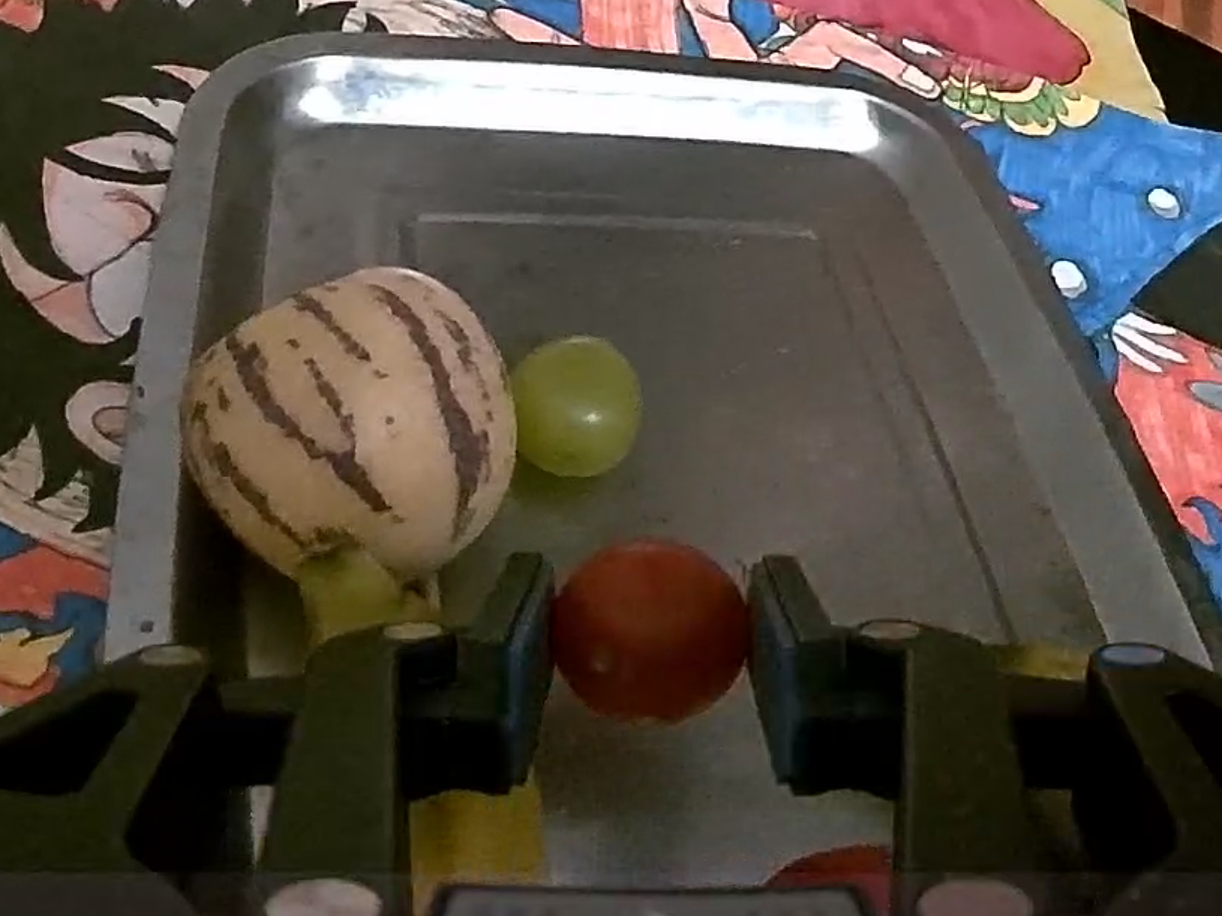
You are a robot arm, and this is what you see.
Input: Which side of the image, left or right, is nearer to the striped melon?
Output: left
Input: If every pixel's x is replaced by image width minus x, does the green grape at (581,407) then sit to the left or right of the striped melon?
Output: left
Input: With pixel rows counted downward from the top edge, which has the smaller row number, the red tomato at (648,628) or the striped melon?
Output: the striped melon
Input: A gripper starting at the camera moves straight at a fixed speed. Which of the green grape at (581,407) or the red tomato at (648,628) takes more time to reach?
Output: the green grape
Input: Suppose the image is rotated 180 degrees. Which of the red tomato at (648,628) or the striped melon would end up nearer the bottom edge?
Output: the striped melon
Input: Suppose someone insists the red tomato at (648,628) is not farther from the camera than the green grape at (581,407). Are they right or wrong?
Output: right
